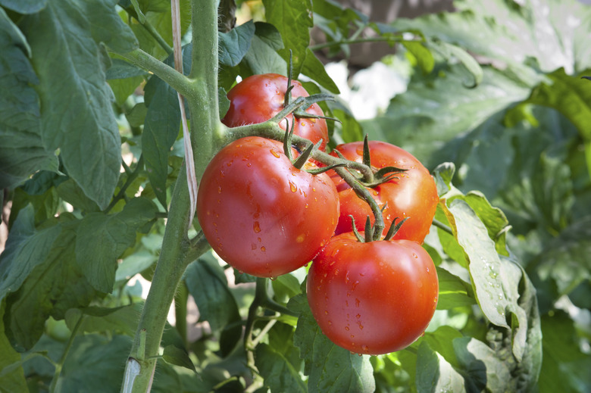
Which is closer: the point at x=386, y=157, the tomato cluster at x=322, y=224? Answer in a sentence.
For the point at x=386, y=157 versus the tomato cluster at x=322, y=224, closer to the camera is the tomato cluster at x=322, y=224.
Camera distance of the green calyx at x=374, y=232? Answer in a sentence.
By my estimate, the green calyx at x=374, y=232 is 44.4 cm from the camera.
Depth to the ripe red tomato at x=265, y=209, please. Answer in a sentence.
The camera sees the ripe red tomato at x=265, y=209 at a depth of 40.6 cm.
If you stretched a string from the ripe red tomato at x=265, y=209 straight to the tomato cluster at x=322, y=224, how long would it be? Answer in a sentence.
The estimated distance from the tomato cluster at x=322, y=224 to the ripe red tomato at x=265, y=209 is 3.3 cm.
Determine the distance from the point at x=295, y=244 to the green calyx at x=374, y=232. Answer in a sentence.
The point at x=295, y=244 and the green calyx at x=374, y=232 sit about 5.3 cm from each other.
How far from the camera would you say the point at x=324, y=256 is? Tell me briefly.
The depth of the point at x=324, y=256 is 44.7 cm.
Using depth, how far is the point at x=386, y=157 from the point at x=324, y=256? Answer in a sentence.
A string stretched from the point at x=386, y=157 to the point at x=324, y=256 would measure 8.1 cm.
